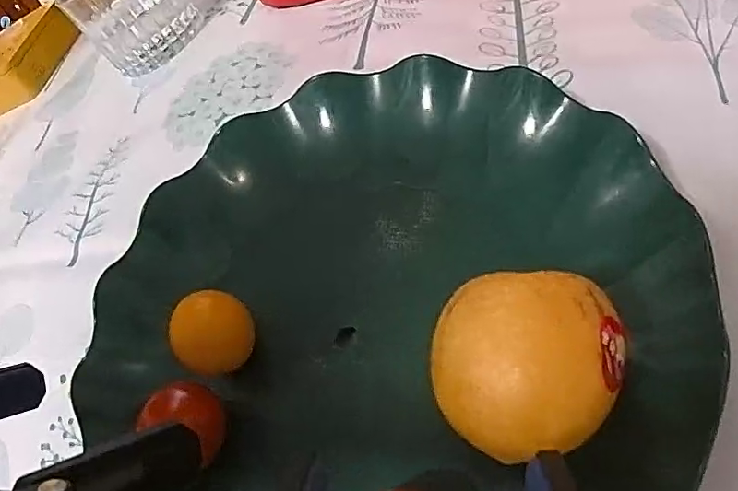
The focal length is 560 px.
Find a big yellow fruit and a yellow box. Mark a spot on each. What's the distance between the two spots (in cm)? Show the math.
Big yellow fruit: pixel (527, 364), depth: about 13.4 cm
Yellow box: pixel (9, 68), depth: about 36.7 cm
Gap across the image: about 46.1 cm
Depth gap = 36.7 - 13.4 = 23.3 cm
Total distance = sqrt(gap across the image^2 + depth gap^2) = sqrt(46.1^2 + 23.3^2) = 51.7 cm
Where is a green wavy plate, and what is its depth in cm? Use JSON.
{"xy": [342, 210], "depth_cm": 22.3}
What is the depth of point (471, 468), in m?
0.170
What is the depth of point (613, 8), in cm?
24.6
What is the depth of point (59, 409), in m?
0.236
